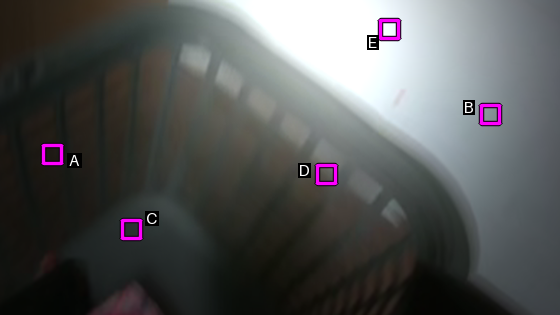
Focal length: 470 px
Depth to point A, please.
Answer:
355 millimetres
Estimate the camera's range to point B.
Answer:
520 millimetres
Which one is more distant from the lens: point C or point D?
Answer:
Point C
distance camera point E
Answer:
520 millimetres
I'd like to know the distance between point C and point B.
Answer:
410 millimetres
